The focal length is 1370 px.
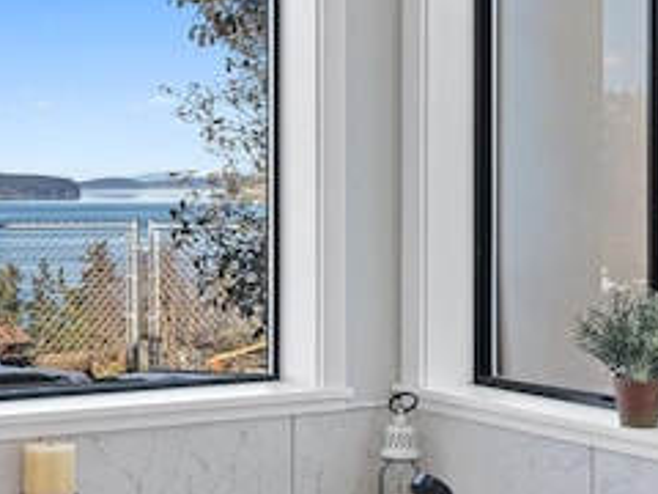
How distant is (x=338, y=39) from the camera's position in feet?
10.2

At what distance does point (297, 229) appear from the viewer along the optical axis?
10.4ft

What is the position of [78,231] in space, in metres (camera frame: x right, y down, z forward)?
(-0.56, -0.03, 3.05)

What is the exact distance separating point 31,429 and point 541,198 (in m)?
1.23

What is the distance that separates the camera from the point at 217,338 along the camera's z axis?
321 centimetres

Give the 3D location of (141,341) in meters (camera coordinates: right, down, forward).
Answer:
(-0.43, 0.22, 3.10)

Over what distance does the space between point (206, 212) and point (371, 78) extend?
1.61ft

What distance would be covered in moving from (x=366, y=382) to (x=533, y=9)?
0.91 metres

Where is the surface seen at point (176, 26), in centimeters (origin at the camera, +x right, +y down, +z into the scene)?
(-36, -52, 323)

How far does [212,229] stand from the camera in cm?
323

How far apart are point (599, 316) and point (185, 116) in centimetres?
105

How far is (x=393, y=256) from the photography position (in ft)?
10.5

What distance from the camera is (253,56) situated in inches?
128

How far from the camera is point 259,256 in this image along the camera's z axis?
3249 millimetres

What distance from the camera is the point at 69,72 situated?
3.09 m

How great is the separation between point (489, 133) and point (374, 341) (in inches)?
21.4

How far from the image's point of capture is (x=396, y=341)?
10.5ft

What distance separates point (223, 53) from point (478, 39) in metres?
0.59
